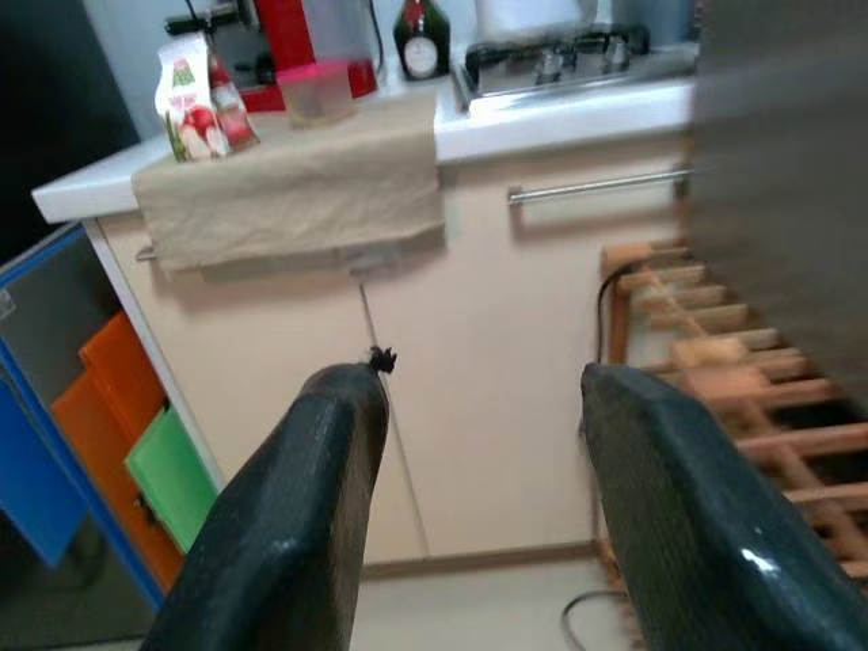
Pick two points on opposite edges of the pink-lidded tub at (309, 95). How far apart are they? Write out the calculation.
Physical size ≈ 8.2 cm
Edges: (284, 102), (349, 86)
Size in pixels = √((349 − 284)² + (102 − 86)²) = 67 px
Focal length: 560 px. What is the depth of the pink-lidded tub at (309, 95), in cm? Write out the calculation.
Distance = focal length × physical size / size in pixels = 560 × 8.2 / 67 = 68.5 cm
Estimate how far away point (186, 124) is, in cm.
59.4
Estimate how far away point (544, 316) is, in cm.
70.9
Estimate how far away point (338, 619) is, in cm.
6.6
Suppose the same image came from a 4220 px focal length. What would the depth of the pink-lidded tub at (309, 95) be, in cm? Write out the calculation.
Distance = focal length × physical size / size in pixels = 4220 × 8.2 / 67 = 516.5 cm
